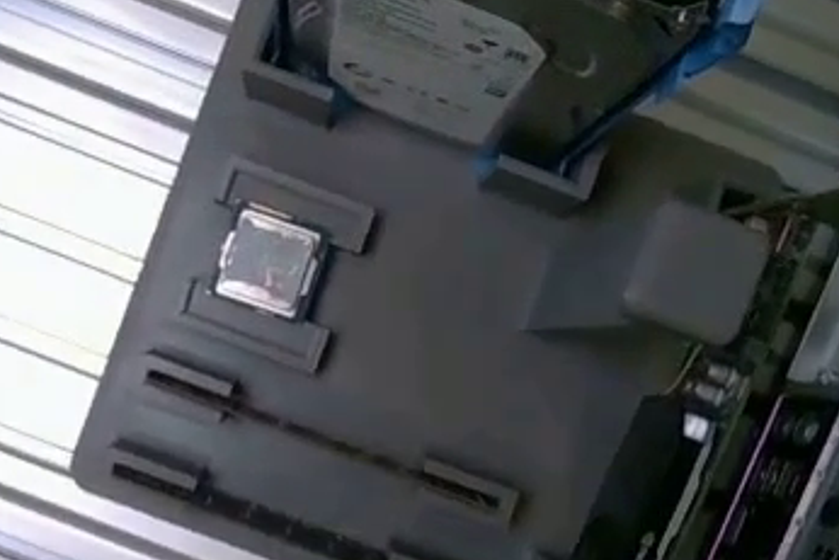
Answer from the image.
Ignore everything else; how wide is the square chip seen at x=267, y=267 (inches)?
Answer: ~1.3in
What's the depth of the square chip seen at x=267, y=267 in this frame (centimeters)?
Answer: ~34.7cm
